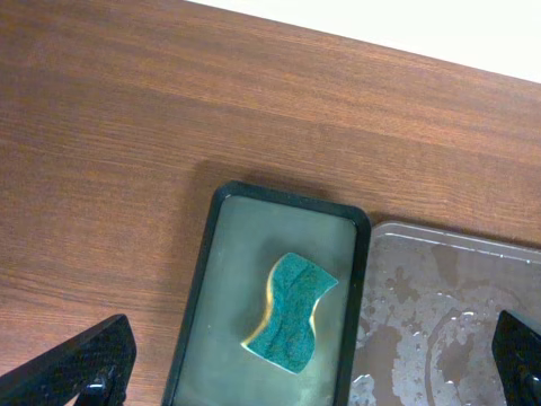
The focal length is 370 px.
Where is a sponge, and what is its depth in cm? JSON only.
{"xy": [282, 342], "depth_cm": 39.0}
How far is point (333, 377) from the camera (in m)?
0.418
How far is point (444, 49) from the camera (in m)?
0.554
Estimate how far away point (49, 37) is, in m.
0.458
